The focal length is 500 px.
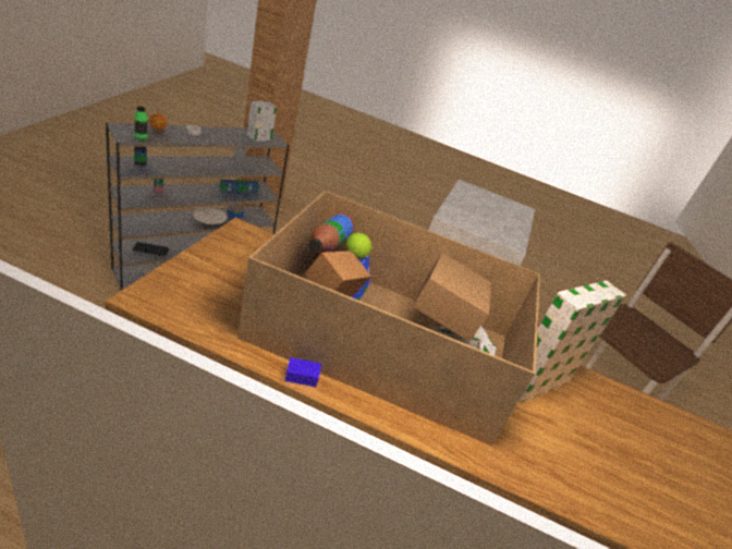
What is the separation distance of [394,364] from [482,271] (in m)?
0.416

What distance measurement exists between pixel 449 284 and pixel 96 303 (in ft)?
6.217

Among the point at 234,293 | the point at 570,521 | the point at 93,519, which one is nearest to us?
the point at 570,521

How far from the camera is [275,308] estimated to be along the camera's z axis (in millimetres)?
1060

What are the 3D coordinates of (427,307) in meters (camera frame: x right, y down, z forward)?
(0.129, 0.069, 1.041)

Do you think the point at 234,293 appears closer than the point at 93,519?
No

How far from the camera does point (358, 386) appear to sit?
1091 mm

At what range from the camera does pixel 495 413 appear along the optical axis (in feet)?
3.312

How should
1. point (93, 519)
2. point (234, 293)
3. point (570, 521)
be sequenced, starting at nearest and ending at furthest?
1. point (570, 521)
2. point (93, 519)
3. point (234, 293)

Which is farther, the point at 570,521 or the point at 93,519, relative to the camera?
the point at 93,519

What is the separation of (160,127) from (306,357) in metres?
1.529

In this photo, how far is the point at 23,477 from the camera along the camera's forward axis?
108.1cm

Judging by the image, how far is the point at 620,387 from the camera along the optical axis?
132.3 cm

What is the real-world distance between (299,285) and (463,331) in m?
0.349

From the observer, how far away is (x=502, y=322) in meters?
1.361

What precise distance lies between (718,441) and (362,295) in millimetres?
983

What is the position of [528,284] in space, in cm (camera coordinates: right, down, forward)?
(42.2, 2.7, 128.3)

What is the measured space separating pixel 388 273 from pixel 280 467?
734 mm

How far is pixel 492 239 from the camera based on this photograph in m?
2.291

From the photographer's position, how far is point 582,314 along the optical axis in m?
1.048

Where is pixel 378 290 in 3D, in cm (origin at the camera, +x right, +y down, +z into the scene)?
(3.7, 4.5, 141.3)

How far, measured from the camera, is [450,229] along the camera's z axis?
91.57 inches
